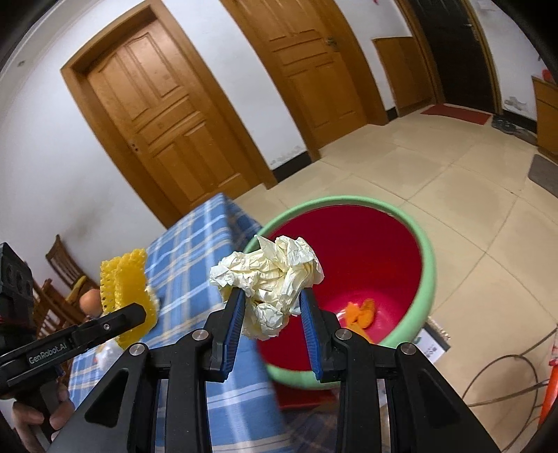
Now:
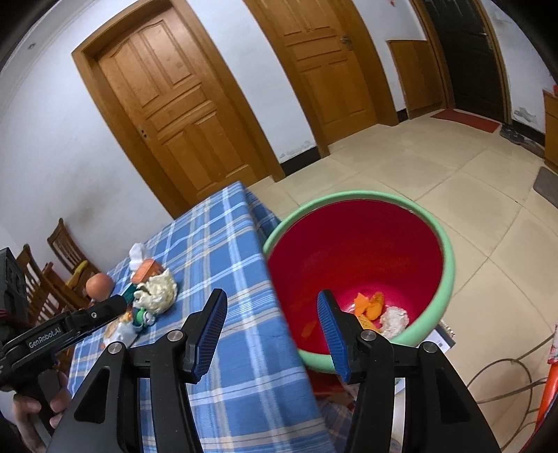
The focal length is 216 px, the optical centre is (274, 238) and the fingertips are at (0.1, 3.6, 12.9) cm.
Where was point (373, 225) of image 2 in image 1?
[354, 230]
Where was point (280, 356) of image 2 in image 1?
[248, 371]
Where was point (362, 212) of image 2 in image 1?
[342, 218]
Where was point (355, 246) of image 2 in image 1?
[339, 254]
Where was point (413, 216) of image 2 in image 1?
[392, 220]
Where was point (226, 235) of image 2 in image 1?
[204, 249]
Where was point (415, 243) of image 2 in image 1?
[398, 246]
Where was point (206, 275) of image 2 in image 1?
[186, 290]
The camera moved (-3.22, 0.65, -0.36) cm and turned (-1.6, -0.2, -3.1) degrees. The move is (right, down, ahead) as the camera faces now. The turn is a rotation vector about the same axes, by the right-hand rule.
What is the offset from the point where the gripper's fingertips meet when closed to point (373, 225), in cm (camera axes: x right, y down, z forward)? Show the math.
Same point in image 1: (354, 230)
Lens distortion: too large to triangulate
Estimated depth ≈ 30.7 cm
Right of the camera ≈ 15.2 cm
Down from the camera ≈ -2.0 cm
Offset = (right, down, depth) − fingertips = (15.2, -2.0, 30.7) − (0.1, 3.6, 12.9) = (15.1, -5.6, 17.8) cm
Between the fingers? no
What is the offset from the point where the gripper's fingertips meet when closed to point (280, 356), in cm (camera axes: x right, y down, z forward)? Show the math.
Same point in image 1: (248, 371)
Lens distortion: too large to triangulate
Estimated depth ≈ 15.9 cm
Right of the camera ≈ 0.5 cm
Down from the camera ≈ 9.8 cm
Offset = (right, down, depth) − fingertips = (0.5, 9.8, 15.9) − (0.1, 3.6, 12.9) = (0.4, 6.2, 3.0) cm
Between the fingers? no
